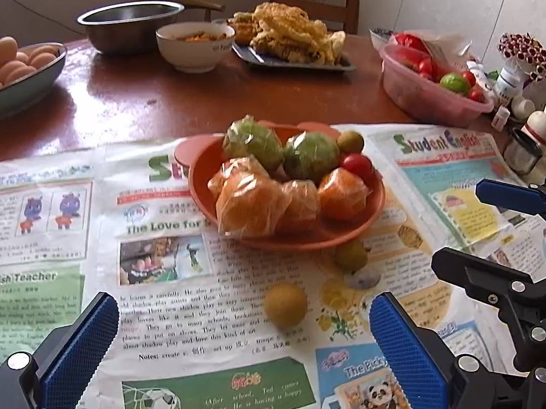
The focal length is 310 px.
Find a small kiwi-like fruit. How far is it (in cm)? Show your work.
Pixel: (286, 299)
Opposite edges: (269, 320), (301, 288)
Apparent size = sqrt((301 - 269)^2 + (320 - 288)^2) = 45 px
True size: about 2.6 cm
Depth = focal length * true size / apparent size = 310 * 2.6 / 45 = 17.9 cm
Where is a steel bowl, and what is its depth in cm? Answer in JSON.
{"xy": [122, 29], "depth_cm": 39.5}
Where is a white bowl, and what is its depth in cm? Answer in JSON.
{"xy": [187, 56], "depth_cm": 37.8}
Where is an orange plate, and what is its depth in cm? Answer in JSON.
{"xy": [201, 155], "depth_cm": 24.1}
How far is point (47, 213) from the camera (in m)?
0.216
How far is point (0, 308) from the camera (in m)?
0.158
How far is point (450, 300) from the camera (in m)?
0.200
